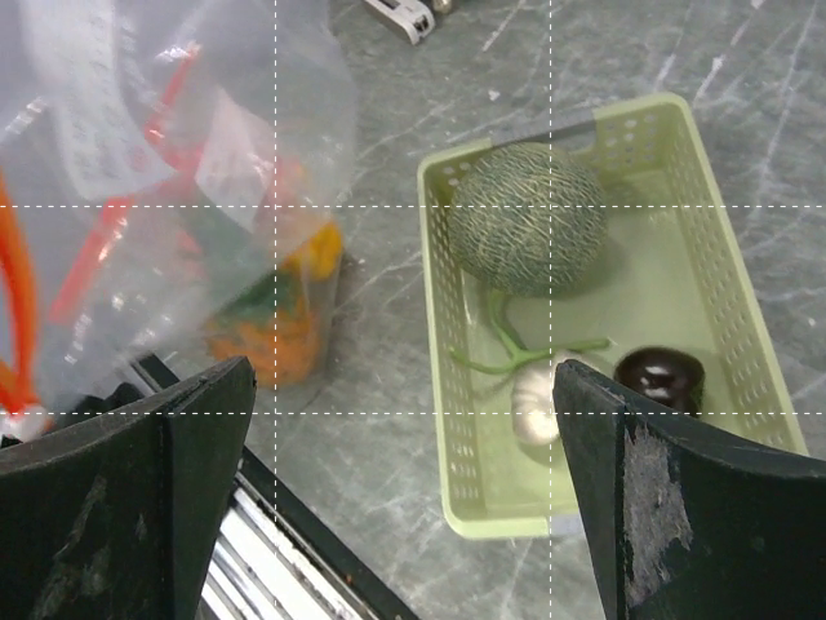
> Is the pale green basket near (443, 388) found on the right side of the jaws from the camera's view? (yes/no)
Yes
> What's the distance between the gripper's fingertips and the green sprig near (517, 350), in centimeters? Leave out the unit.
28.1
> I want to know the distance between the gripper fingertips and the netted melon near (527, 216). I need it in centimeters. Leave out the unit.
21.4
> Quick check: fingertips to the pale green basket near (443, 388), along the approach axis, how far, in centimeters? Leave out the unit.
10.1
